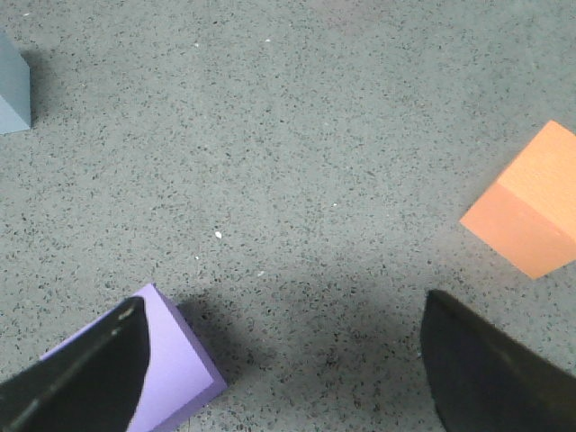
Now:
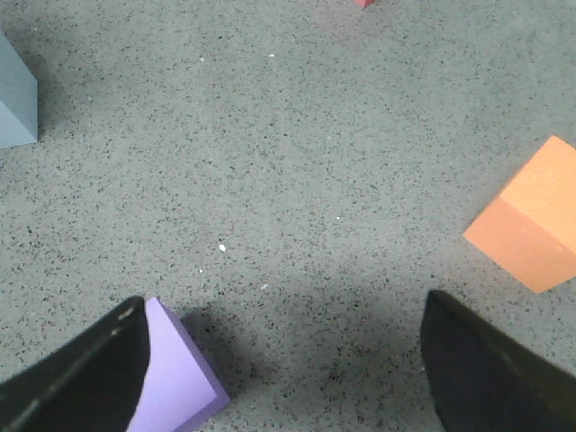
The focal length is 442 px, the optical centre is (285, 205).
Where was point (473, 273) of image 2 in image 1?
[470, 259]
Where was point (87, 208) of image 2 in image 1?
[82, 195]
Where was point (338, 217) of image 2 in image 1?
[335, 204]
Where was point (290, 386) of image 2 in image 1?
[287, 372]
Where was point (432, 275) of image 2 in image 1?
[429, 261]
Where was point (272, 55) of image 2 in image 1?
[268, 40]
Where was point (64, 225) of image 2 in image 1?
[58, 212]
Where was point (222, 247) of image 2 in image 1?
[219, 235]
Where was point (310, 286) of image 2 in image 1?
[306, 273]
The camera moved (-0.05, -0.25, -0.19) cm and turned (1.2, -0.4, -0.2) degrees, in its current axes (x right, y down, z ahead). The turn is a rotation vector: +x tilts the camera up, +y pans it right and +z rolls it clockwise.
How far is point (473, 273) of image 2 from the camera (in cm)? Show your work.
Match in image 1: (470, 259)
Lens distortion: small
With the camera's turn undone = (470, 259) rotated by (-1.2, 0.4, 0.2) degrees = (474, 269)
Parallax in y = 269 - 273 = -4 px, too small to triangulate
Depth: about 29.9 cm
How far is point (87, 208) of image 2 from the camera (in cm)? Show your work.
Match in image 1: (82, 195)
Lens distortion: small
With the camera's turn undone = (82, 195) rotated by (-1.2, 0.4, 0.2) degrees = (86, 204)
Parallax in y = 204 - 208 = -4 px, too small to triangulate
Depth: about 31.5 cm
